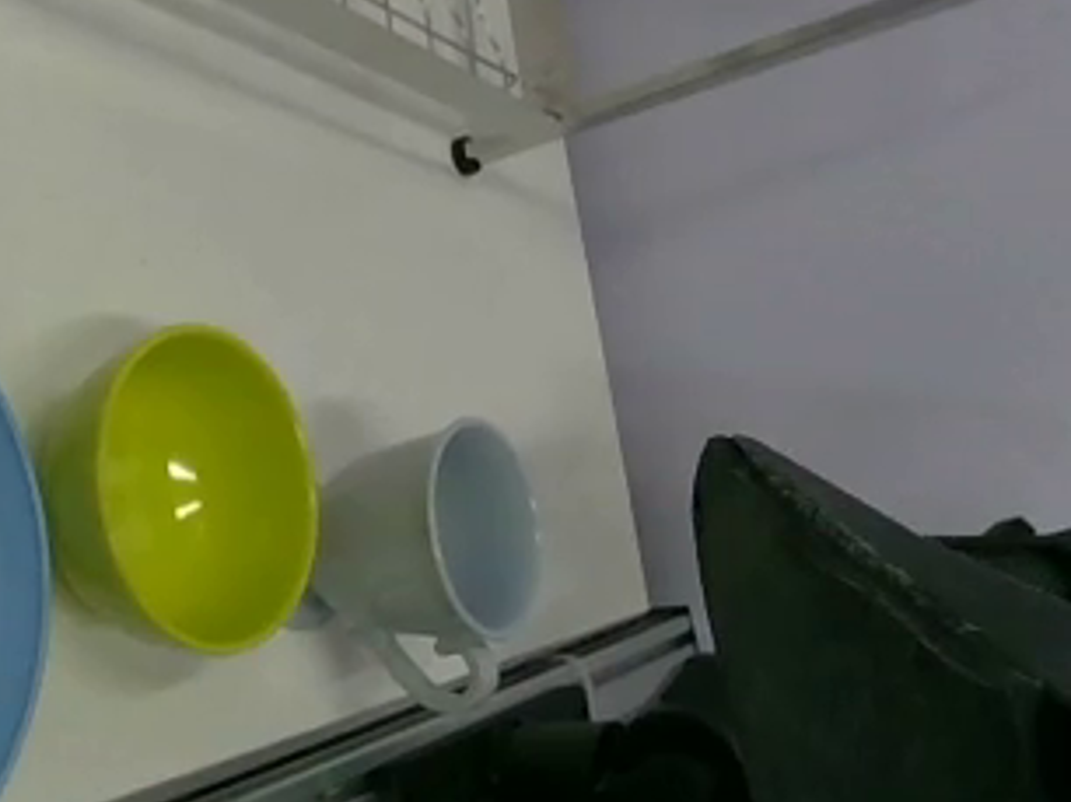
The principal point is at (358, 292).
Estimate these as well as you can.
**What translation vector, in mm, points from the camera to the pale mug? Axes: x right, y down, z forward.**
(26, 94, 504)

